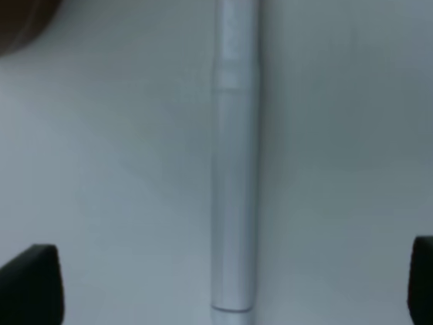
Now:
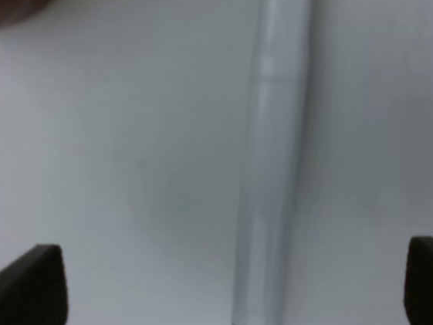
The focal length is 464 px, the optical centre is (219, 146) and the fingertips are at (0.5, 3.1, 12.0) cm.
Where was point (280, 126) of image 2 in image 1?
[238, 132]
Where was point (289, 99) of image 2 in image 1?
[244, 107]
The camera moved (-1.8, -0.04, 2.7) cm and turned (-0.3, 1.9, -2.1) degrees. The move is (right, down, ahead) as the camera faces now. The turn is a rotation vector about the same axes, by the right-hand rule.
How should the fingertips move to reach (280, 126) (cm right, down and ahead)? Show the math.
In image 1: (238, 132)
Lens distortion: small
With the camera's turn undone = (238, 132) rotated by (0.3, -1.9, 2.1) degrees = (223, 130)
Disparity in x = 223 - 280 = -57 px
Pixels from centre = 223 - 219 = 4 px
Depth = (focal length × move right - pixels from centre × move ahead) / disparity = (464 × (-1.8) - 4 × 2.7) / (-57) = (-835.2 - 10.8) / (-57) = -846 / (-57) = 14.8 cm
Right of the camera = (x - centre x) × depth / focal length = (280 - 219) × 14.8 / 464 = 1.9 cm
Down from the camera = (y - centre y) × depth / focal length = (126 - 146) × 14.8 / 464 = -0.6 cm
Offset = (right, down, depth) - fingertips = (1.9, -0.6, 14.8) - (0.5, 3.1, 12.0) = (1.4, -3.7, 2.8) cm
Between the fingers? no
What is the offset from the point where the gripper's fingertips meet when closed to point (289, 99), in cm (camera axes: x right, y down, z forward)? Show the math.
In image 1: (244, 107)
Lens distortion: small
With the camera's turn undone = (244, 107) rotated by (0.3, -1.9, 2.1) degrees = (230, 105)
Disparity in x = 230 - 289 = -59 px
Pixels from centre = 230 - 219 = 11 px
Depth = (focal length × move right - pixels from centre × move ahead) / disparity = (464 × (-1.8) - 11 × 2.7) / (-59) = (-835.2 - 29.7) / (-59) = -864.9 / (-59) = 14.7 cm
Right of the camera = (x - centre x) × depth / focal length = (289 - 219) × 14.7 / 464 = 2.2 cm
Down from the camera = (y - centre y) × depth / focal length = (99 - 146) × 14.7 / 464 = -1.5 cm
Offset = (right, down, depth) - fingertips = (2.2, -1.5, 14.7) - (0.5, 3.1, 12.0) = (1.7, -4.6, 2.7) cm
Between the fingers? no
